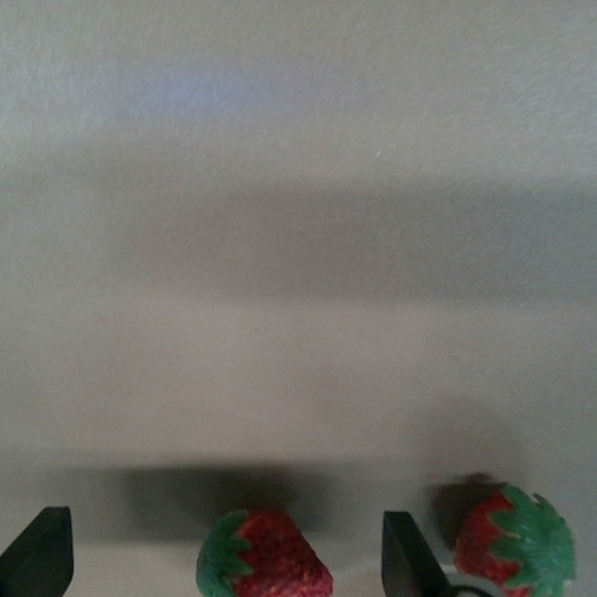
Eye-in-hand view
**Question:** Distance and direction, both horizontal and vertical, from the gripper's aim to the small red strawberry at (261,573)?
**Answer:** 9mm right / 6mm down

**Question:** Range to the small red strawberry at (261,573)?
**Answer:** 146mm

